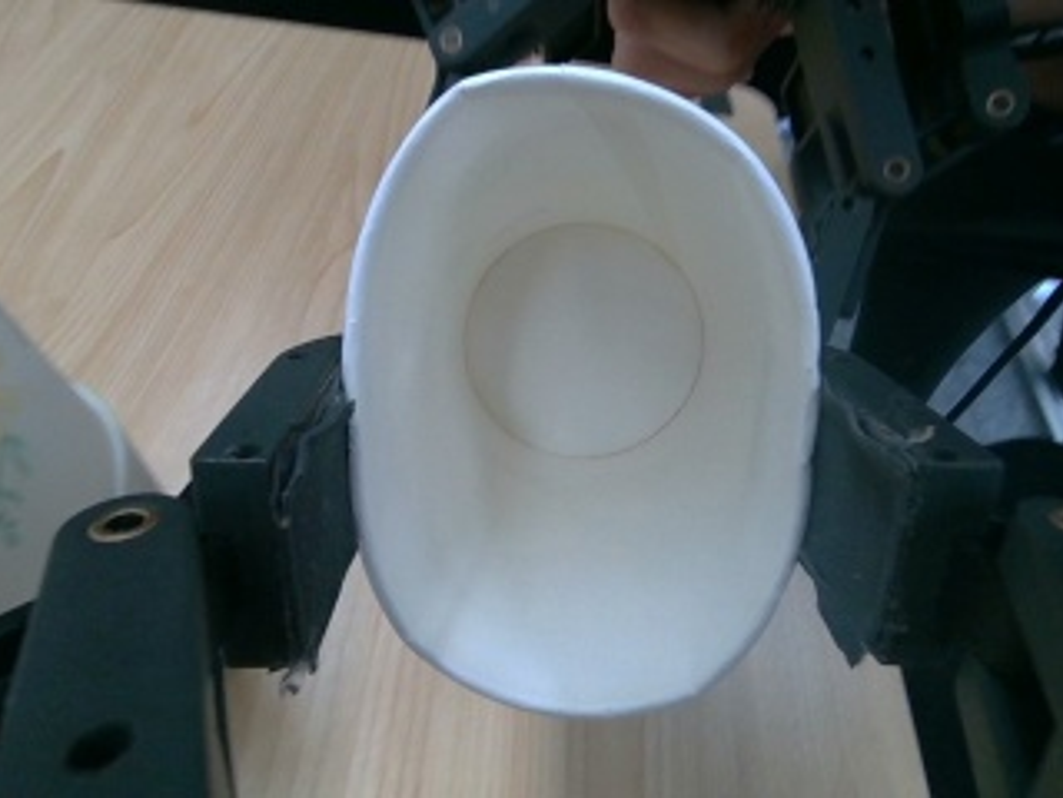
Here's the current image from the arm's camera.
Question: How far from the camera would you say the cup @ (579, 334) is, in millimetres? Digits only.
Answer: 130

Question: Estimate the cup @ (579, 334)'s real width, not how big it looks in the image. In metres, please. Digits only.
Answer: 0.059

